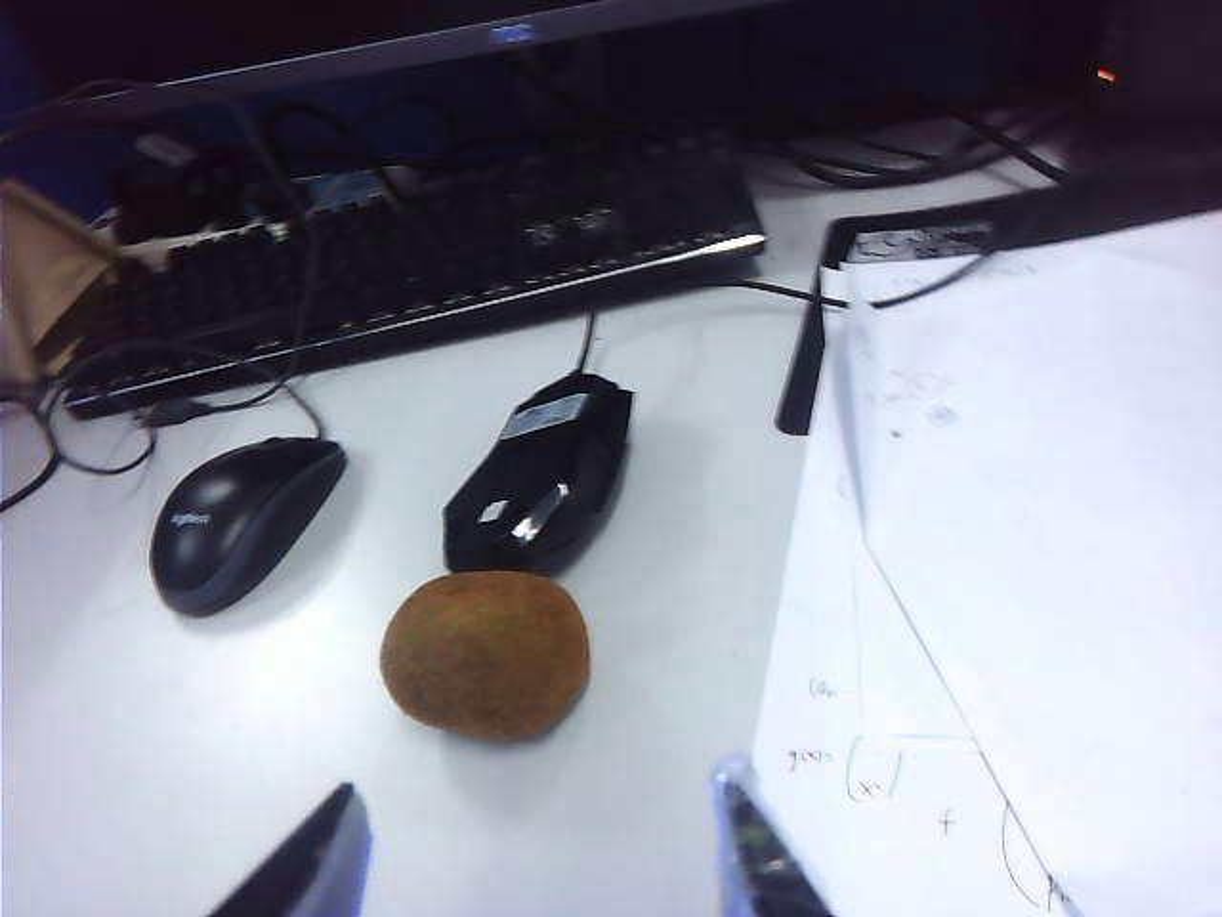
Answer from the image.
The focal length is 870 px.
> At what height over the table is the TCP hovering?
~17.9 cm
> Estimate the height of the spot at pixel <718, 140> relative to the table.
~5.3 cm
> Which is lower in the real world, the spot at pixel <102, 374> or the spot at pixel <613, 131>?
the spot at pixel <102, 374>
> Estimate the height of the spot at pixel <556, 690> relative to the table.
~2.3 cm
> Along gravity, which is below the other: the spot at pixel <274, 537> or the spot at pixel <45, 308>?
the spot at pixel <274, 537>
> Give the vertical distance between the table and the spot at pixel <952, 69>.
~3.6 cm
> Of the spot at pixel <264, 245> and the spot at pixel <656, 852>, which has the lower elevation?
the spot at pixel <656, 852>
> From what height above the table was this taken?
~26.6 cm
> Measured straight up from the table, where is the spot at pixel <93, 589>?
~0.0 cm
